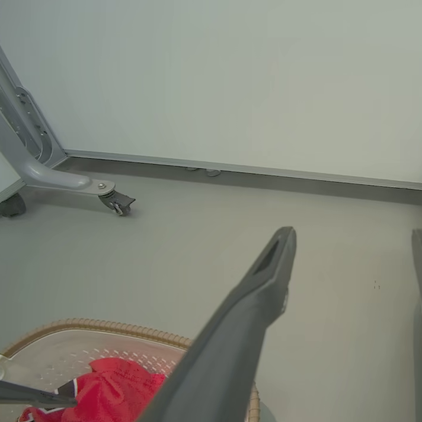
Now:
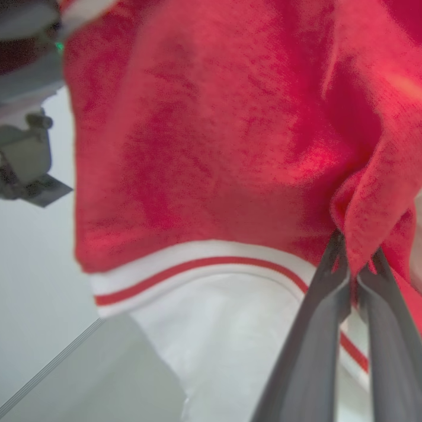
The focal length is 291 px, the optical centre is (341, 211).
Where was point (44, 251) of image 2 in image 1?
out of view
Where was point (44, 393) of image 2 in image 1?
out of view
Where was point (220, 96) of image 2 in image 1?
out of view
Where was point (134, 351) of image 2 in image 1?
out of view
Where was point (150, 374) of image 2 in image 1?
out of view
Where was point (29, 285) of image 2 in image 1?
out of view
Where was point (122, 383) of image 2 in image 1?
out of view
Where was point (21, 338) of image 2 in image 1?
out of view
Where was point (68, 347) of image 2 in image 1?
out of view
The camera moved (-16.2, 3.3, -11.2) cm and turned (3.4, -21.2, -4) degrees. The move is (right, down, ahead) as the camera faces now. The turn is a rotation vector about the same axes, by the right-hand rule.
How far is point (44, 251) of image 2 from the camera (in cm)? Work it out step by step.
In image 1: out of view, so can't triangulate
Depth ≈ 48.2 cm
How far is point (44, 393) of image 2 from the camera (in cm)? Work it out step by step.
In image 1: out of view, so can't triangulate
Depth ≈ 52.2 cm
